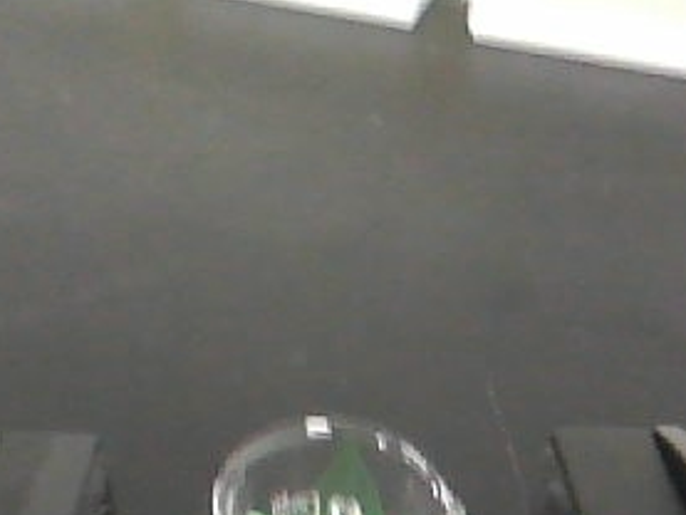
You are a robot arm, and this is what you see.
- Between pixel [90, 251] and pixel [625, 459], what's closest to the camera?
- pixel [625, 459]
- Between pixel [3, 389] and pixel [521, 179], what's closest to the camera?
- pixel [3, 389]
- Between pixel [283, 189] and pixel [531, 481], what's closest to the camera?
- pixel [531, 481]
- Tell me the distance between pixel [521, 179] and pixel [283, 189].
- around 9.7 cm
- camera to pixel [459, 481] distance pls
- around 35.4 cm
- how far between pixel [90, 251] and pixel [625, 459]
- around 34.8 cm
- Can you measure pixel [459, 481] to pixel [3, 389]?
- around 14.0 cm
